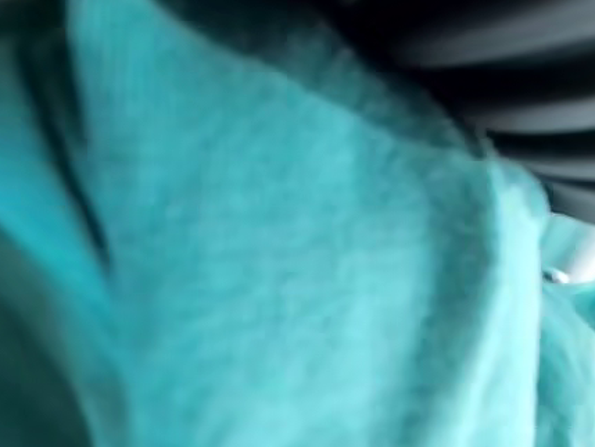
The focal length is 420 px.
Q: Does the spot at (140, 127) lie farther from the camera than the spot at (542, 132)? (Y/N)
A: N.
Q: Distance of the spot at (537, 18) relative to the spot at (463, 174)?
A: 2.5cm.
Q: camera to the spot at (537, 18) distance pls
A: 6.0cm.
Q: How much distance lies between the spot at (236, 45) and the spot at (140, 127), point to point?
A: 1.9cm.
